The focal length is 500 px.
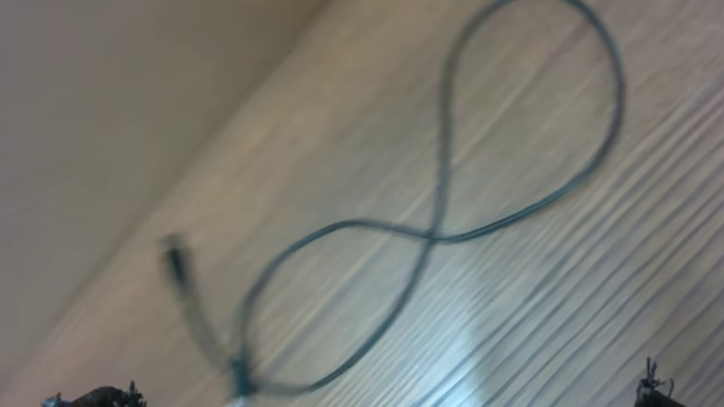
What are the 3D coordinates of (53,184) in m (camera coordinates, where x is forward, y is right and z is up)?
(0.341, -0.203, 0.012)

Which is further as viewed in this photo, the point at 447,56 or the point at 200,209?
the point at 200,209

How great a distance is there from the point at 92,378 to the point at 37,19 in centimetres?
26.2

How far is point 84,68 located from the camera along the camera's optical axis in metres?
0.306

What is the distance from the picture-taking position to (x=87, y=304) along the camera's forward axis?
1.349ft

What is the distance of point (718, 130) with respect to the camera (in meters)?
0.271

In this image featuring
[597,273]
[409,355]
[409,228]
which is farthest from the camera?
[409,228]

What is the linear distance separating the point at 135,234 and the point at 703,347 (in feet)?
1.302

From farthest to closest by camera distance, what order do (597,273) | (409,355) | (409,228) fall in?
1. (409,228)
2. (409,355)
3. (597,273)

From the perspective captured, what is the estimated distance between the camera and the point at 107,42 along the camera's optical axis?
307 mm

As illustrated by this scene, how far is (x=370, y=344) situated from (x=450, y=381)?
55 millimetres

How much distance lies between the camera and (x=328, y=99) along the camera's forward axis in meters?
0.371

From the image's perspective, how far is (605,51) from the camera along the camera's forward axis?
1.000 ft

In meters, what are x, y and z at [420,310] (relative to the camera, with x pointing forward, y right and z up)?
(0.308, 0.036, -0.066)

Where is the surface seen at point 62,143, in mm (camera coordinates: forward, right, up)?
(327, -188, 38)

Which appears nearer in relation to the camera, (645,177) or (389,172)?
(645,177)

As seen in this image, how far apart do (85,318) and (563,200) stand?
1.221 ft

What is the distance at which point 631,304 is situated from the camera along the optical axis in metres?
0.265

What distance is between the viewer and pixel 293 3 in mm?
374

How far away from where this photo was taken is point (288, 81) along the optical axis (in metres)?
0.389

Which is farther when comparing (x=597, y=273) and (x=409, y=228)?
(x=409, y=228)

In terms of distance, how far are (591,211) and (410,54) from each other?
0.162 m

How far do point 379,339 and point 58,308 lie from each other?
27.5 centimetres
